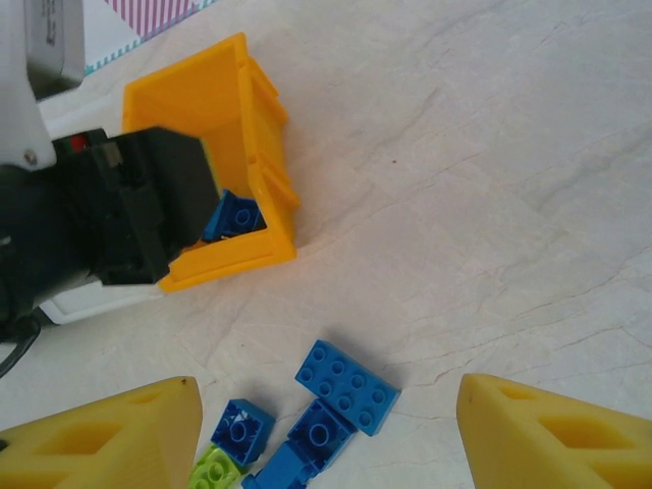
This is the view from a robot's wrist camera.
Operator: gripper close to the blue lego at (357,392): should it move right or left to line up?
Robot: right
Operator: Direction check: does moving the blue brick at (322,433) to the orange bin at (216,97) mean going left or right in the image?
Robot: left
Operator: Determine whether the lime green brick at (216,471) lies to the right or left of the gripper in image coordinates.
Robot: left
